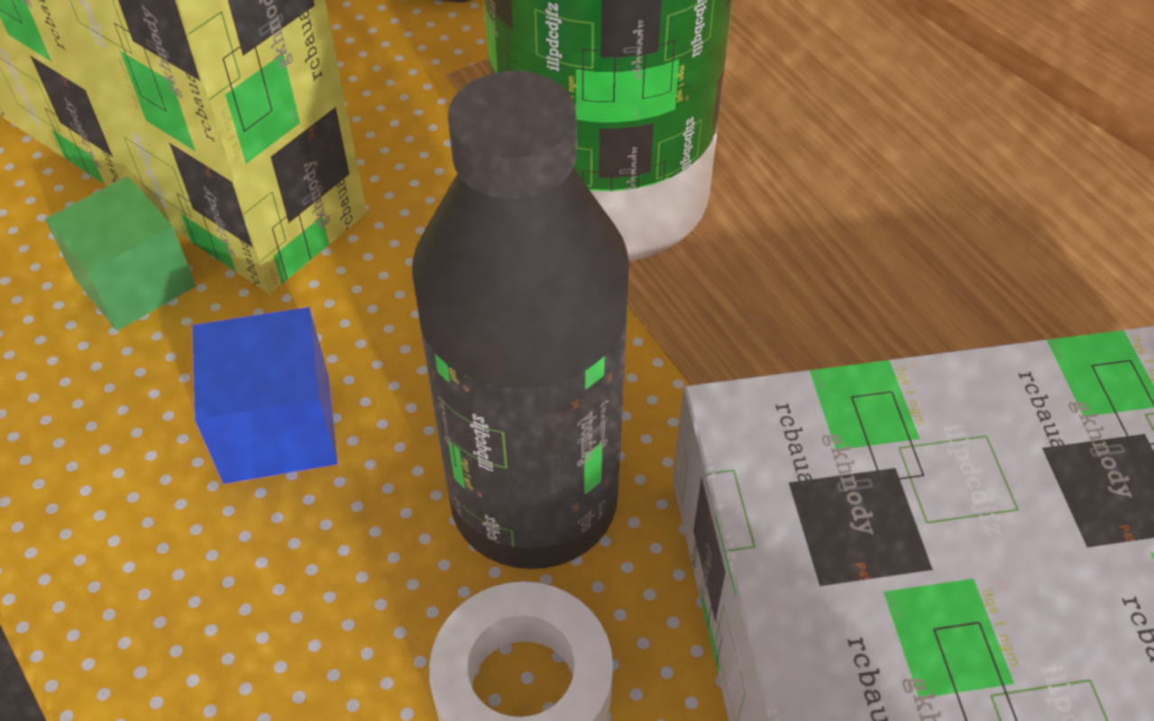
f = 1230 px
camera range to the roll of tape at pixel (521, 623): 38.2 cm.
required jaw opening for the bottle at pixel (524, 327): 5.5 cm.
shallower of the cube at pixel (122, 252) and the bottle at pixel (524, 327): The bottle.
